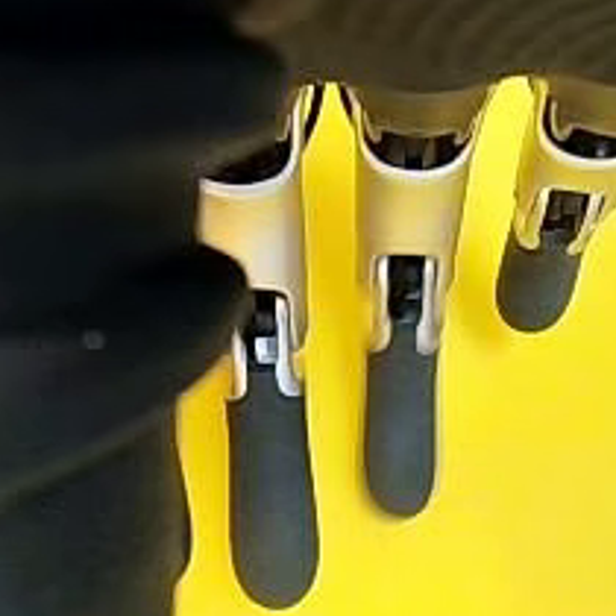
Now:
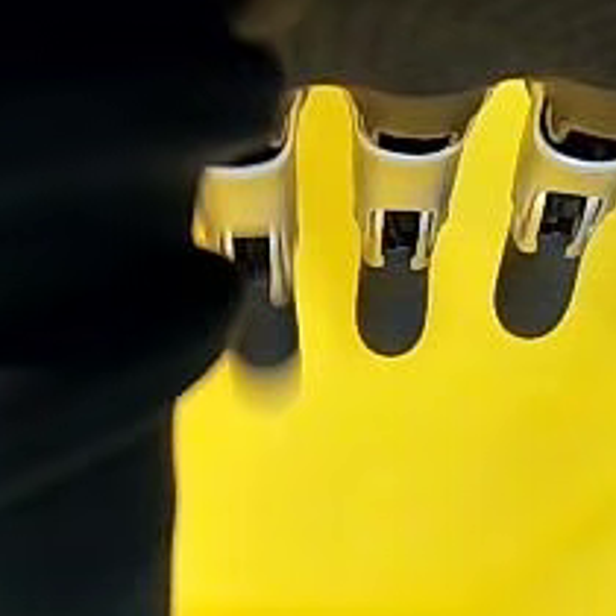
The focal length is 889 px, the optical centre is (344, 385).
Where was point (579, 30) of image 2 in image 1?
on the gripper
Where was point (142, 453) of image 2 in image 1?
on the gripper
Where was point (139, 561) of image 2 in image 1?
on the gripper
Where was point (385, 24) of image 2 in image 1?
on the gripper
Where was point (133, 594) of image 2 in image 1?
on the gripper
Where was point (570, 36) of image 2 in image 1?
on the gripper
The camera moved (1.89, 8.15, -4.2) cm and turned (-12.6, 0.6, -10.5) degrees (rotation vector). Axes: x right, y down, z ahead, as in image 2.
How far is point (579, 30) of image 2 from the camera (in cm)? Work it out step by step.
Match in image 1: it moves with the camera, so can't triangulate
Depth by eye: about 7.5 cm
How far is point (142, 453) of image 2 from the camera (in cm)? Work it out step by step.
Match in image 1: it moves with the camera, so can't triangulate
Depth by eye: about 7.2 cm
